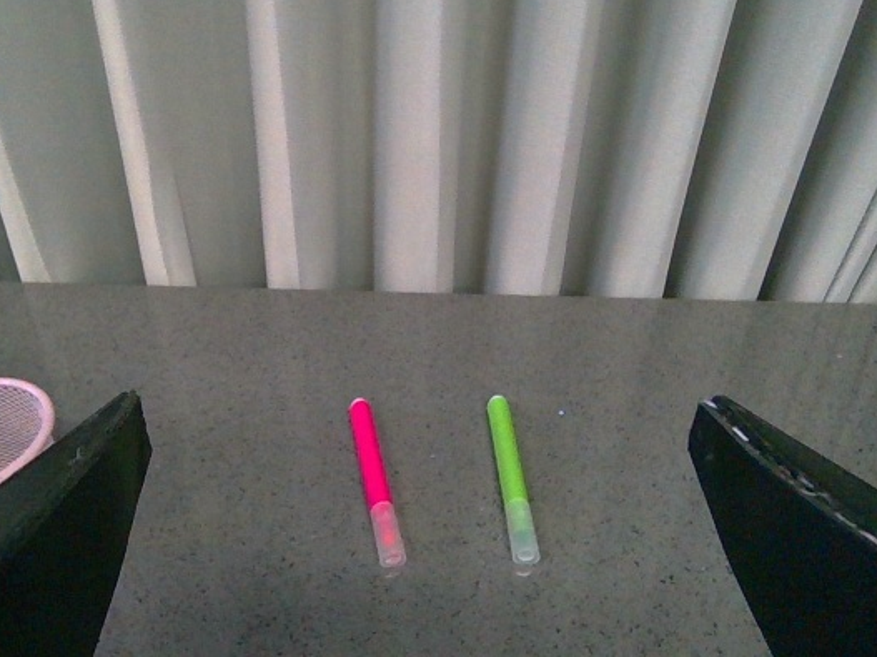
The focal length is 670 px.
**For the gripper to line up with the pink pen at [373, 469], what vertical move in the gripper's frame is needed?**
26.2 cm down

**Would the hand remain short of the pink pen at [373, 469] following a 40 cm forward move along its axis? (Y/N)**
N

